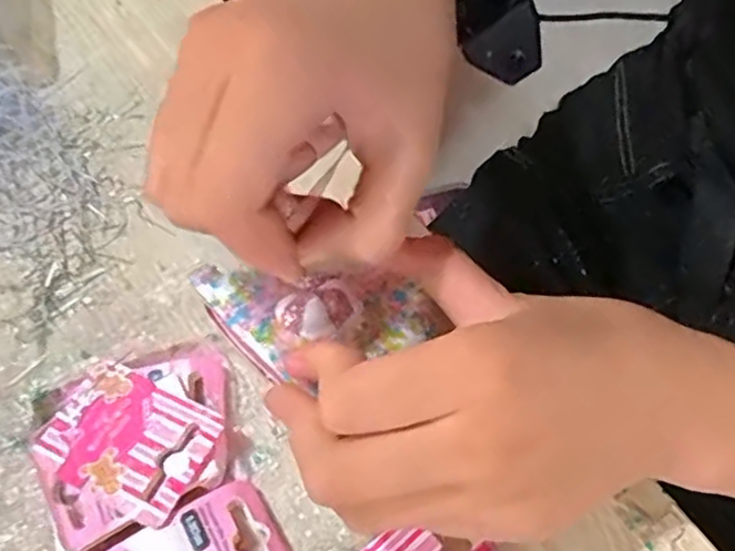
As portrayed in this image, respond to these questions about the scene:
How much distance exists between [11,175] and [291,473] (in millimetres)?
196

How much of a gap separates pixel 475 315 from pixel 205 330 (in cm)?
12.8

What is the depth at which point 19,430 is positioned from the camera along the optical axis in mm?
286

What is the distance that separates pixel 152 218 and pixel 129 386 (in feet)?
0.29

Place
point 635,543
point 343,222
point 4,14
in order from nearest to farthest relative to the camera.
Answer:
1. point 343,222
2. point 635,543
3. point 4,14

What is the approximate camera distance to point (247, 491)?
0.833ft

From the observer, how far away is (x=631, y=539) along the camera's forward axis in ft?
0.79

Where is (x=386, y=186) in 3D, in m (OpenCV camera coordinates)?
(0.007, -0.026, 0.210)

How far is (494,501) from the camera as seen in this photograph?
189mm

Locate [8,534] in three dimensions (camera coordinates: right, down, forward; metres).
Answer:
(-0.128, 0.095, 0.265)

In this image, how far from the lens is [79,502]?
258mm

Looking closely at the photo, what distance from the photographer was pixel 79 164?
1.140 ft

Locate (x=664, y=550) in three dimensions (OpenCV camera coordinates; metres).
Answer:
(0.109, 0.101, 0.237)

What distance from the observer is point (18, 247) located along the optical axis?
0.33 metres

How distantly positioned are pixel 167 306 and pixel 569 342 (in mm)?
182

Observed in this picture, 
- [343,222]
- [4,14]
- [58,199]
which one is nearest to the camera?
[343,222]

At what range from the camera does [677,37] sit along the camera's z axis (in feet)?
1.22

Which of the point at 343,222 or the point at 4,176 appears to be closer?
the point at 343,222

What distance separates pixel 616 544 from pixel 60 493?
0.665ft

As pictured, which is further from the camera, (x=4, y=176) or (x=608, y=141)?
(x=608, y=141)

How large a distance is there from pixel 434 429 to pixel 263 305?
3.39 inches

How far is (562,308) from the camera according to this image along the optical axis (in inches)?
8.37

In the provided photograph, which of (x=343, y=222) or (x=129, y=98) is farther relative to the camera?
(x=129, y=98)
